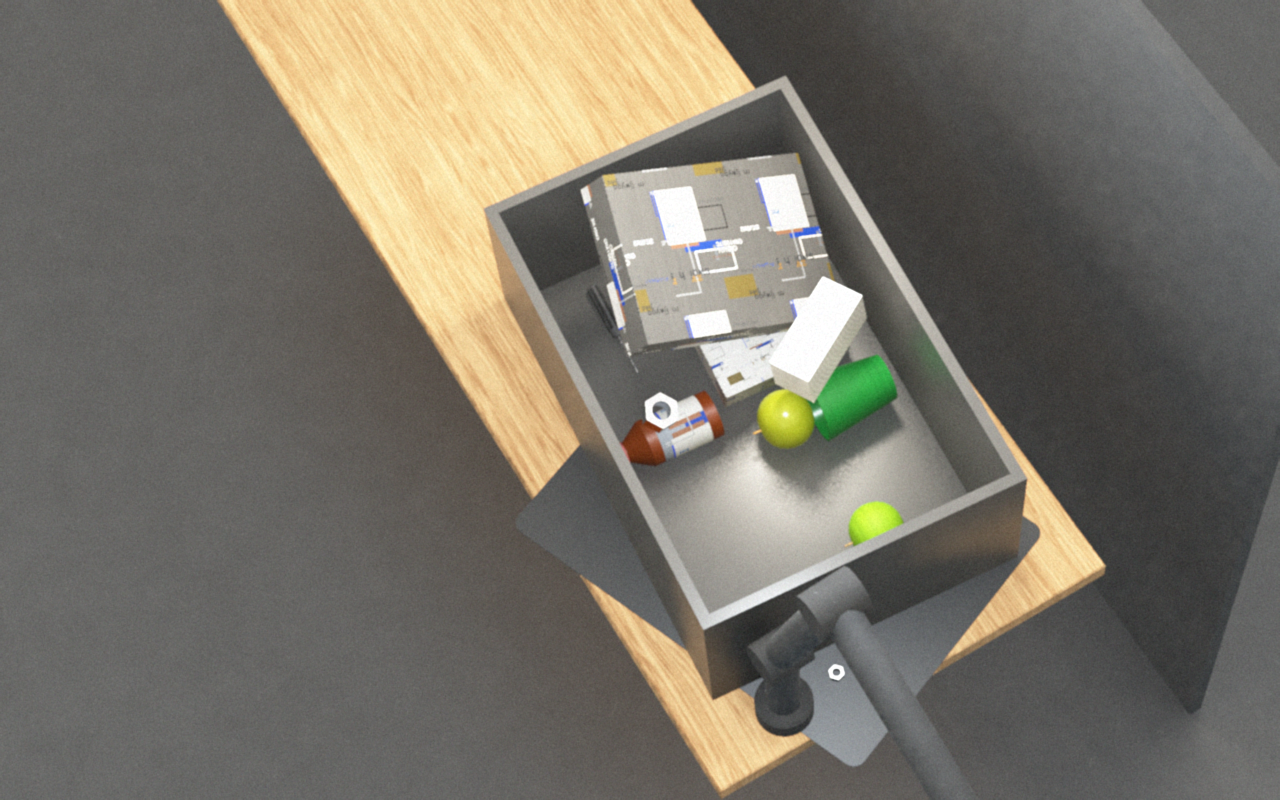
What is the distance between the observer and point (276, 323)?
4.42m

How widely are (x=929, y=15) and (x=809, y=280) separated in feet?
1.41

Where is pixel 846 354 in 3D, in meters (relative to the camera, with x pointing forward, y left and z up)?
(3.429, -0.254, 0.056)

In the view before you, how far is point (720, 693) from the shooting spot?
3.23m

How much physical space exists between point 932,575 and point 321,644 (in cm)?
125.7

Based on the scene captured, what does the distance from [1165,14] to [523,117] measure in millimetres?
1403

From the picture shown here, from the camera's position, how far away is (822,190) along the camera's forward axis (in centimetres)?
337.2

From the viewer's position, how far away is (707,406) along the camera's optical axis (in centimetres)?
334.4

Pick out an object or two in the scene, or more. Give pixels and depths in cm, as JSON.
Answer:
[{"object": "block", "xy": [818, 339], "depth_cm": 325.9}, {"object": "screwdriver", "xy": [606, 314], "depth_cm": 346.0}]

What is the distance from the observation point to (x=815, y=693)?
3.24 m

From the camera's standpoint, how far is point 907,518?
10.909 ft

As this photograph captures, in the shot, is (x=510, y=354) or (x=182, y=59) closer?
(x=510, y=354)

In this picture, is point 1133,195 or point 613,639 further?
point 613,639

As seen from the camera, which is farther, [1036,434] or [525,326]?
[1036,434]

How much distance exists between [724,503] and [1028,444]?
0.86m

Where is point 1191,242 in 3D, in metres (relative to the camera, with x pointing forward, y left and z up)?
(3.134, -0.619, 0.177)

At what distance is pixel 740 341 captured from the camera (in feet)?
11.12

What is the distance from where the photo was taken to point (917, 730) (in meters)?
2.65
